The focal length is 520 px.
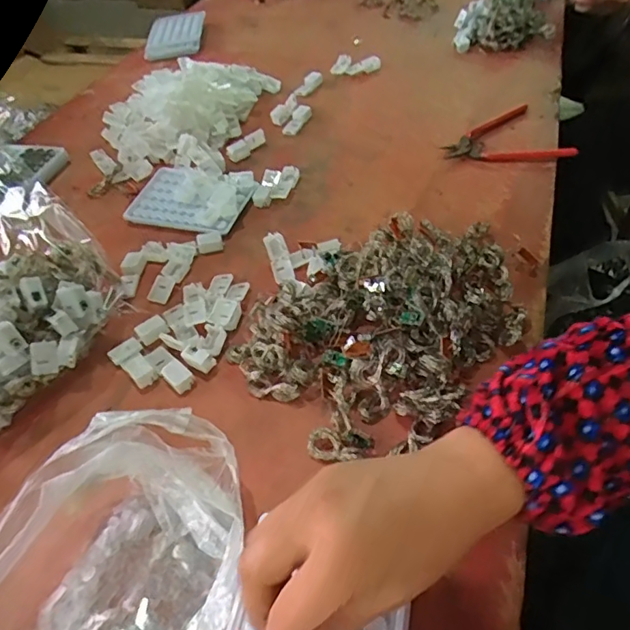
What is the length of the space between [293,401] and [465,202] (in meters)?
0.29

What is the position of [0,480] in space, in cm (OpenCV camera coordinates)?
(-23.6, 12.4, 40.9)

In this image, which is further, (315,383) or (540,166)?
(540,166)

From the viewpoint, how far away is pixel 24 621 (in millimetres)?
337

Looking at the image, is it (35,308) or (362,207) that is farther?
(362,207)

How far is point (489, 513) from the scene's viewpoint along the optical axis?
0.26 m

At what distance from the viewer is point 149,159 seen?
26.15 inches

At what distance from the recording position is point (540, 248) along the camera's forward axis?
19.31 inches

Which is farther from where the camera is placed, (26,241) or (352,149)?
(352,149)

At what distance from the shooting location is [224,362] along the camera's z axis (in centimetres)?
45.3

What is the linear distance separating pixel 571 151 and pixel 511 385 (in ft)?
1.29

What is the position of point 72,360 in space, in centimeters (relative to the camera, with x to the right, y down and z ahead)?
(-20.1, 3.7, 44.5)

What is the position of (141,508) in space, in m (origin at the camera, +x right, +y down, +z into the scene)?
(-0.121, 0.136, 0.374)

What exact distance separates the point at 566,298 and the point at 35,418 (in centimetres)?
78.1

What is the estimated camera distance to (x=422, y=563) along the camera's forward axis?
245 mm

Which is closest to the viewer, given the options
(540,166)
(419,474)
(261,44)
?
(419,474)

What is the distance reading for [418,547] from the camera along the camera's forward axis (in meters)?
0.24

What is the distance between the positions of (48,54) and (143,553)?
2178 millimetres

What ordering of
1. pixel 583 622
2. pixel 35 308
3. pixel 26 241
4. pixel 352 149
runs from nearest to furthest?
1. pixel 583 622
2. pixel 35 308
3. pixel 26 241
4. pixel 352 149

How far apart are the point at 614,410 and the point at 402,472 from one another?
0.390 feet

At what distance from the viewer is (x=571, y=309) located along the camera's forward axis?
852 mm

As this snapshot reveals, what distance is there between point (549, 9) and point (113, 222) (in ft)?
2.47

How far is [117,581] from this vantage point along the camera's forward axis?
1.138ft
